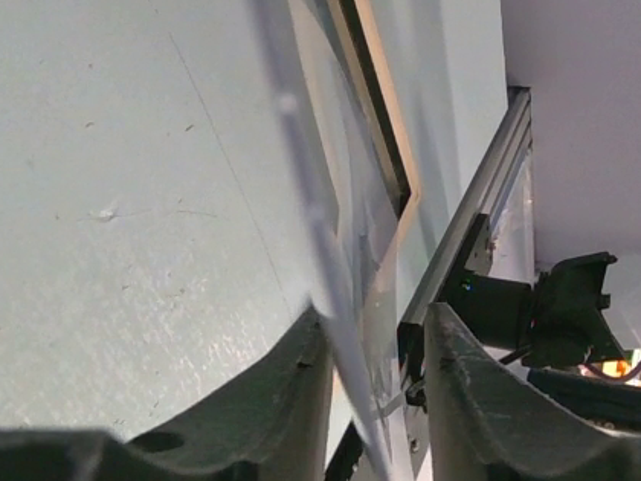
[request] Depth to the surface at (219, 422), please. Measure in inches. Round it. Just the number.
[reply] 3
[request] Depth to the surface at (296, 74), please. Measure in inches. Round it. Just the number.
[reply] 13
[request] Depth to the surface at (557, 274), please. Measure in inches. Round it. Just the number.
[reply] 21
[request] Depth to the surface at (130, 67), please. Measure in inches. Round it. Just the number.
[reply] 9
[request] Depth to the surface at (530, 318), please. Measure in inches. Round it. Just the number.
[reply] 21
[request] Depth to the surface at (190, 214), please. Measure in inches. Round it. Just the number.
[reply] 11
